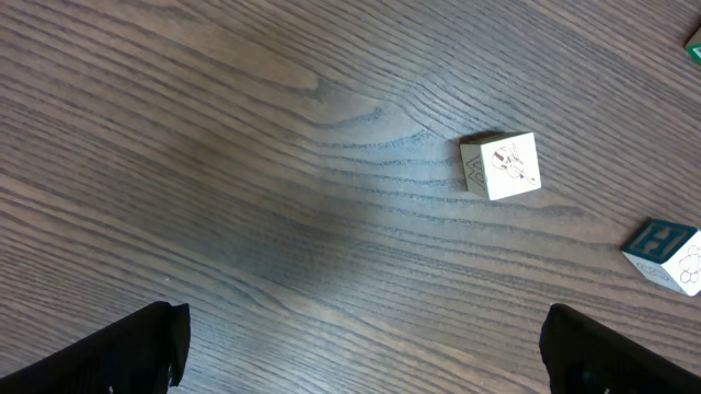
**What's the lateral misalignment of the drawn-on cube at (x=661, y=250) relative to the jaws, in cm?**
Roughly 18.9 cm to the right.

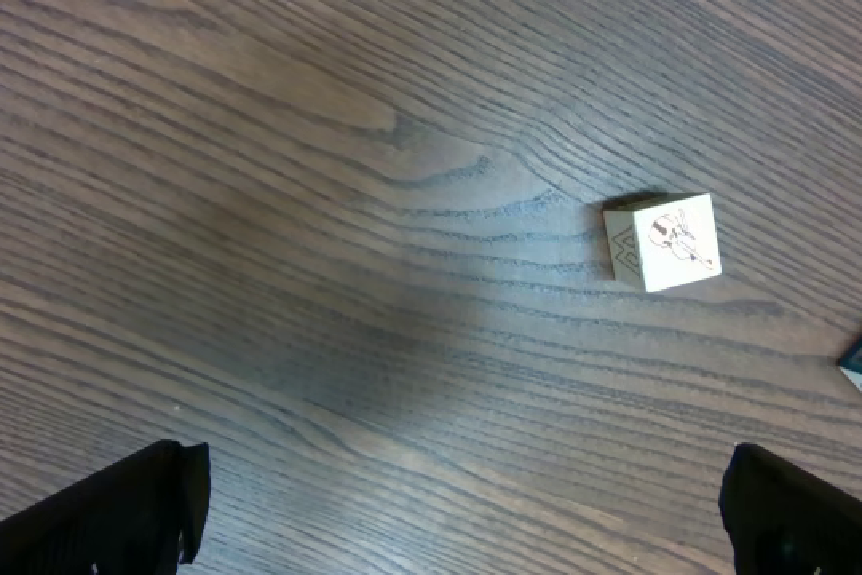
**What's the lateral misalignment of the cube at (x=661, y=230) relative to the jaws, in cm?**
Roughly 7.9 cm to the right.

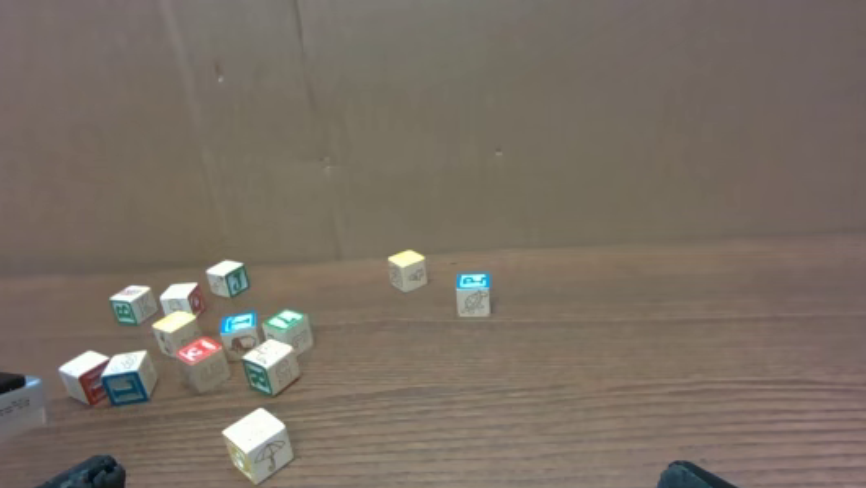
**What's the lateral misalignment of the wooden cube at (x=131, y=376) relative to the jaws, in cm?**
Roughly 21.9 cm to the left.

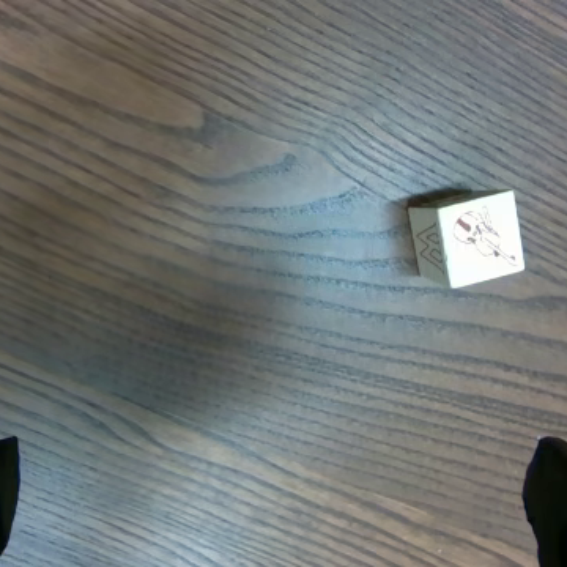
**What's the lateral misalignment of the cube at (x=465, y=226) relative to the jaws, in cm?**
Roughly 7.9 cm to the right.

